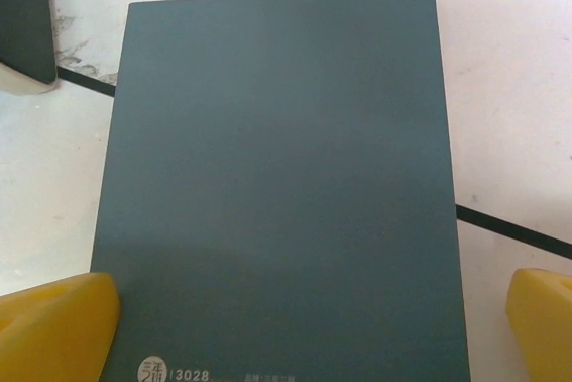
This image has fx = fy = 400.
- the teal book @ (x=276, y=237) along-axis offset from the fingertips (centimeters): 0.9
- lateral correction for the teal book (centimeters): left by 0.8
